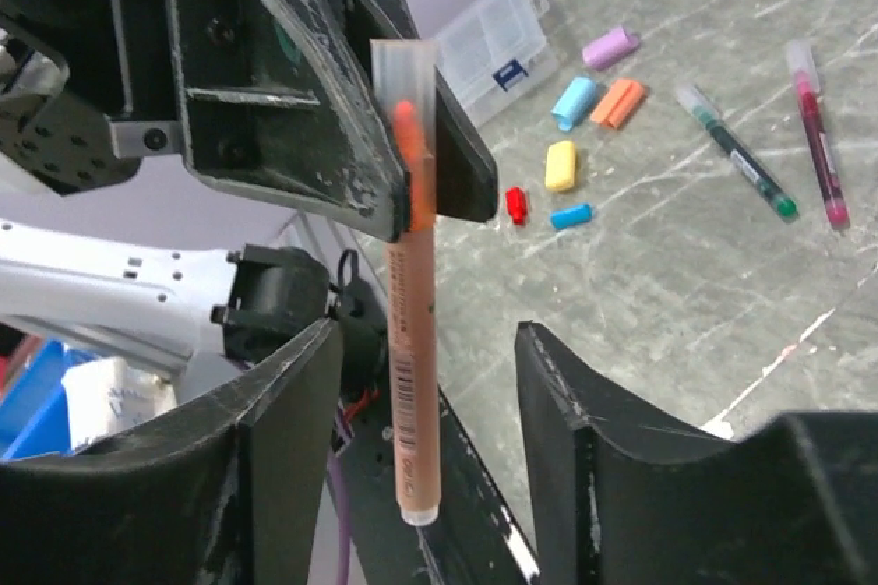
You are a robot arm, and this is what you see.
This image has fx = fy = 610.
Compute the distance along the gripper's forward axis from the finger tips to the pink highlighter near (x=614, y=45). Measure in centimetres. Tell me briefly.
Answer: About 38.4 centimeters, forward only.
is the pink highlighter near (x=614, y=45) on the gripper's right side
True or false?
Answer: true
Estimate the distance from the fingertips to the green marker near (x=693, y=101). Measure in centimetres. Tell me briefly.
Answer: About 36.2 centimeters.
